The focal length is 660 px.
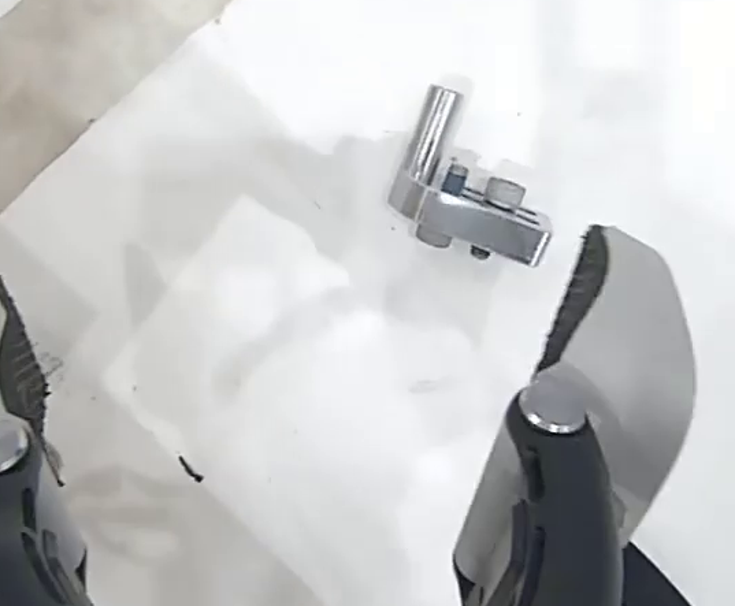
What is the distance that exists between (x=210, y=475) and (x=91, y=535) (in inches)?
2.47

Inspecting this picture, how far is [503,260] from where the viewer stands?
0.623 ft

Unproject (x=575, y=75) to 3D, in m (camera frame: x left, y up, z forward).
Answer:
(-0.053, 0.059, 0.169)

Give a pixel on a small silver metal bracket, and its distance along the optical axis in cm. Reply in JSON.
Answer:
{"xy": [471, 189], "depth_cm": 18.5}

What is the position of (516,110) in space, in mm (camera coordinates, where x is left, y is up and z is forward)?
(-38, 52, 175)

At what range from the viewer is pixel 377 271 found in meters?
0.199

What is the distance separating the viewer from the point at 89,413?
239 mm

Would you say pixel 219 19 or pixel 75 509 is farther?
pixel 75 509

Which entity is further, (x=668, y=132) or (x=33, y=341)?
(x=33, y=341)

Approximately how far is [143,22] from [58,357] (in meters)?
0.123

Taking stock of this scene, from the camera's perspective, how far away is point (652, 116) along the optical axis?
169 mm

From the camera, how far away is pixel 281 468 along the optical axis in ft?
0.749

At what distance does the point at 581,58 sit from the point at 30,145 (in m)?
0.176

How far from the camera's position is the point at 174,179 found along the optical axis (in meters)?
0.203

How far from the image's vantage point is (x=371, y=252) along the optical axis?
19.8 cm

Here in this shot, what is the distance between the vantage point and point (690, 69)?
0.163 m

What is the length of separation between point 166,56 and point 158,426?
0.417 feet
